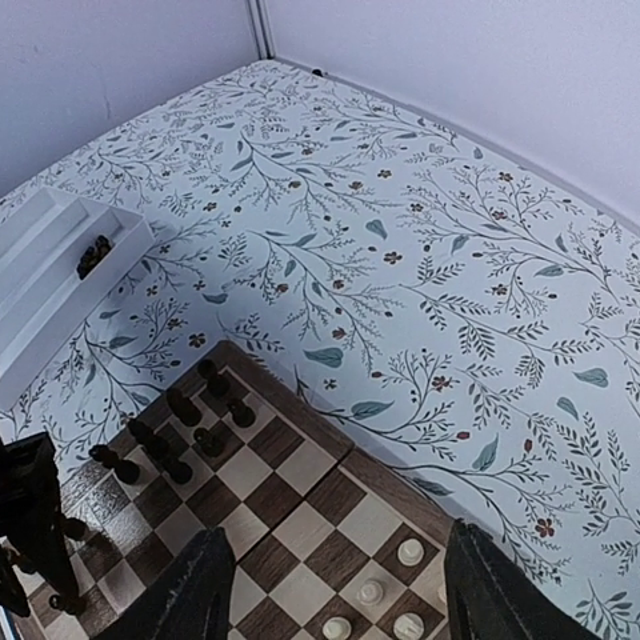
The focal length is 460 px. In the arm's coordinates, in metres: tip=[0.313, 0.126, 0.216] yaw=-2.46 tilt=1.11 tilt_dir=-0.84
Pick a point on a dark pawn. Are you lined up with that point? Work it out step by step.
Dark pawn: pixel (128, 472)
Where the gripper would land, going straight down: (366, 592)
Offset right in the image ≈ -0.165 m
Offset up in the image ≈ 0.078 m
Image right, in the arm's axes = (cos(yaw), sin(yaw)) = (cos(-2.46), sin(-2.46)) = (-0.777, -0.630)
Image up, in the arm's axes = (-sin(yaw), cos(yaw)) = (0.630, -0.777)
Move = offset right × image right + offset up × image up = -0.165 × (-0.777, -0.630) + 0.078 × (0.630, -0.777) = (0.177, 0.043) m
Target = tip + move = (0.313, 0.126) + (0.177, 0.043) = (0.490, 0.169) m
Length of the move = √(0.177² + 0.043²) = 0.182 m
Lined up (within 0.02 m)? 0.182 ≥ 0.02, so no
